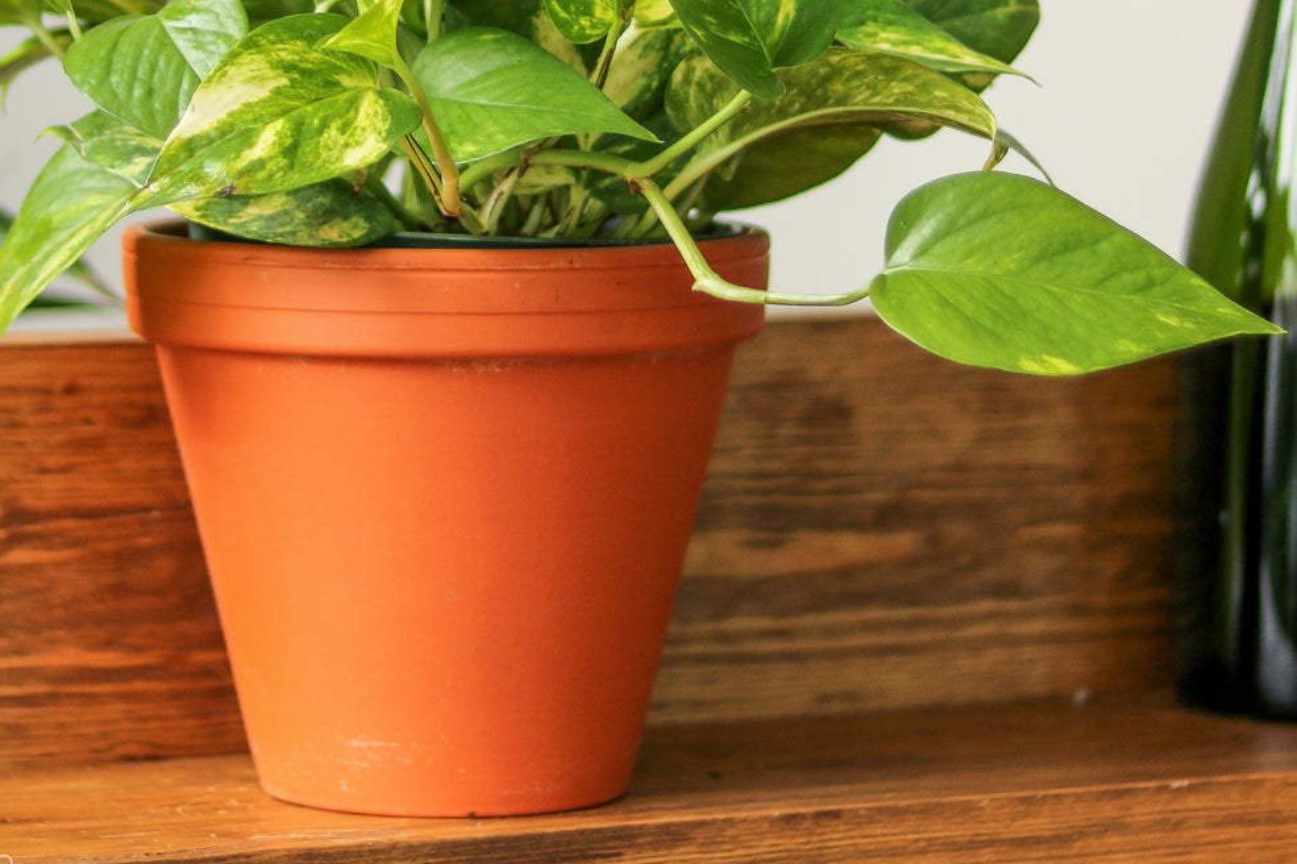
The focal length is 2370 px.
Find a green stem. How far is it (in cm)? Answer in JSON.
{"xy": [719, 281], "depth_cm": 64.6}
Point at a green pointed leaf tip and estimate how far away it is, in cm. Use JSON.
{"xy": [1036, 283], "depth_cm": 64.0}
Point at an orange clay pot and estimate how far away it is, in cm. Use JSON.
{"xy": [443, 502], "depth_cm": 68.9}
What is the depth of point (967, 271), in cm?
64.5
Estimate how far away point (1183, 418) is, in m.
0.924
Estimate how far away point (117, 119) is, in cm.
67.9
